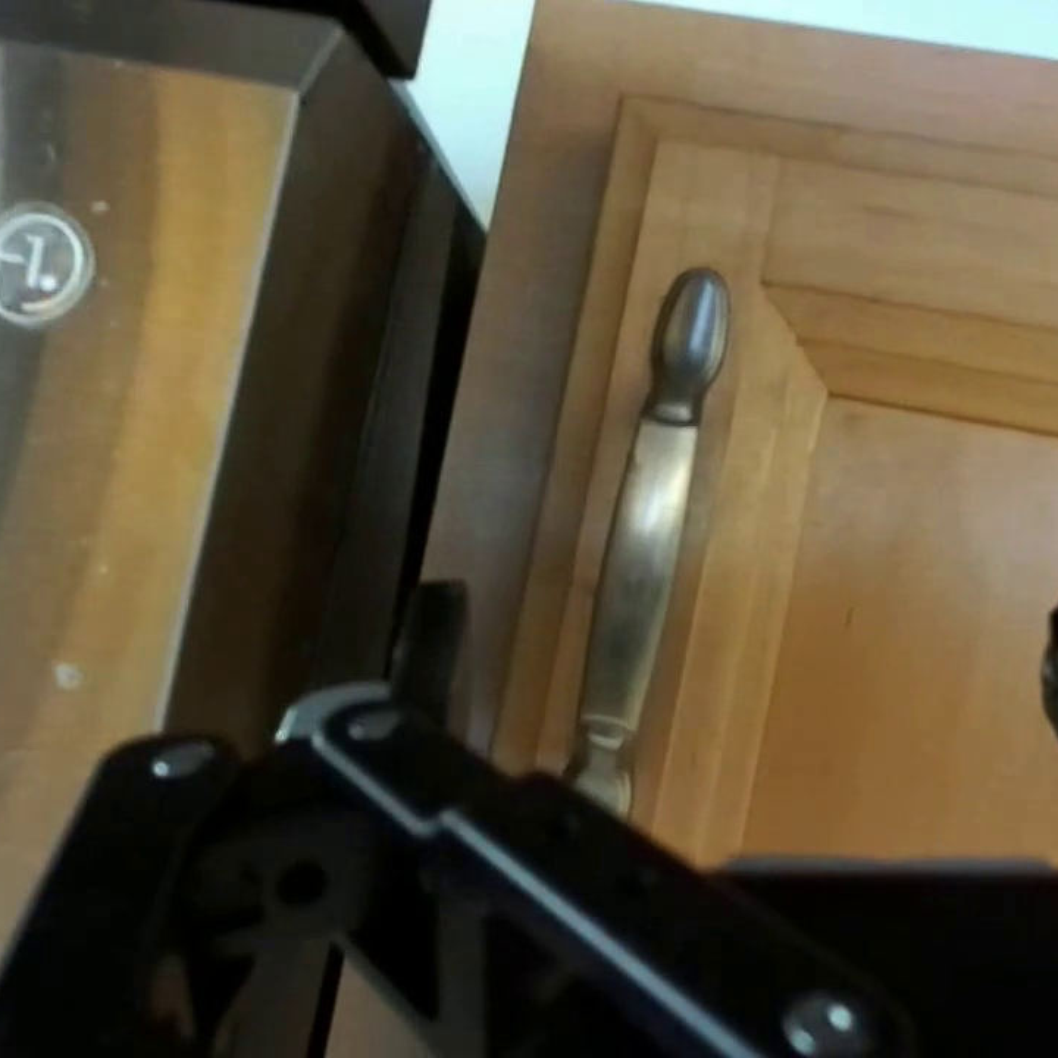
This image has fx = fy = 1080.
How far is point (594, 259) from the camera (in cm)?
23.1
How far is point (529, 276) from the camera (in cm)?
25.2
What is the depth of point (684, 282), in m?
0.223
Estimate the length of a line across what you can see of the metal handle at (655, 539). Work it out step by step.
Real span: about 1.3 cm
Edges: (611, 530), (680, 545)
Span in pixels = sqrt((680 - 611)^2 + (545 - 530)^2) = 71 px
